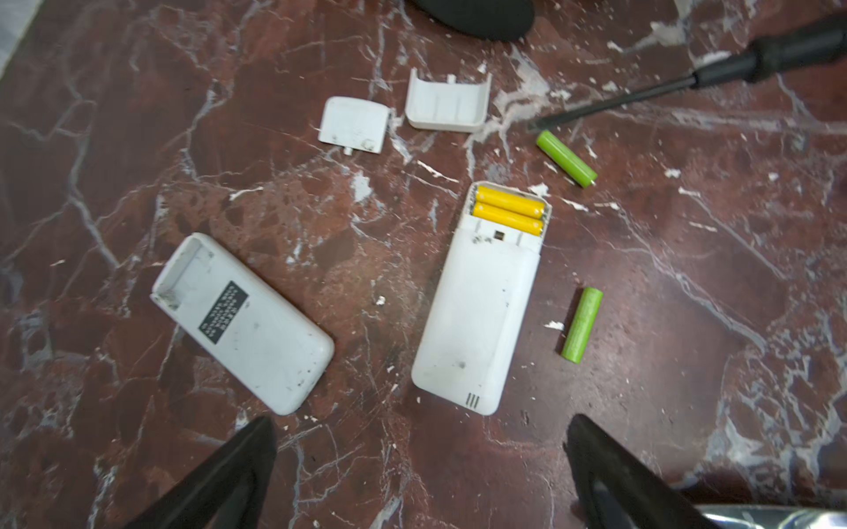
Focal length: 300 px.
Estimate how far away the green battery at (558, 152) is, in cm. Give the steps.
Real size ≈ 4.4 cm
Edge pixels: (539, 135), (593, 183)
Size in pixels = √((593 - 539)² + (183 - 135)²) = 72 px
Depth = focal length × real size / size in pixels = 300 × 4.4 / 72 = 18.3 cm
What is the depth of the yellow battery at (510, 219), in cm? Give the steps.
Real size ≈ 4.3 cm
Edge pixels: (474, 208), (542, 229)
Size in pixels = √((542 - 474)² + (229 - 208)²) = 71 px
Depth = focal length × real size / size in pixels = 300 × 4.3 / 71 = 18.2 cm
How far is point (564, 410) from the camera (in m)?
0.180
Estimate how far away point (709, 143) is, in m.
0.189
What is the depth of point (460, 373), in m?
0.173
